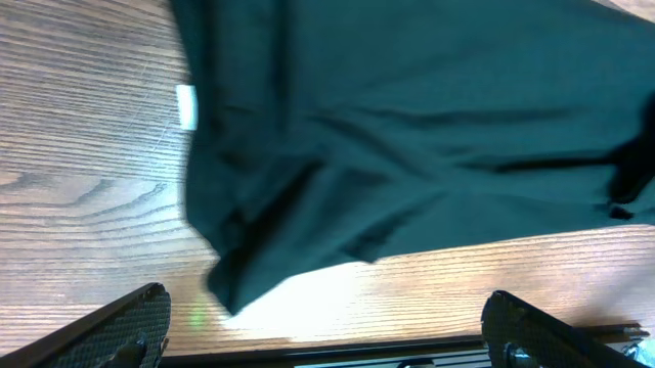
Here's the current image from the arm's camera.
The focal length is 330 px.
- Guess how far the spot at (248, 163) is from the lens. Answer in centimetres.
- Around 21.1 centimetres.
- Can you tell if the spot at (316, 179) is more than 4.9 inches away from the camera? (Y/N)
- Y.
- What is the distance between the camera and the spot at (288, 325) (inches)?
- Around 12.9 inches.
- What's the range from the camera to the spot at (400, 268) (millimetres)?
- Around 310 millimetres.
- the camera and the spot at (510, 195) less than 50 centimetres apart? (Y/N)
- Y.
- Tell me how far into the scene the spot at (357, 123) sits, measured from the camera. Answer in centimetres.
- Around 21.0 centimetres.
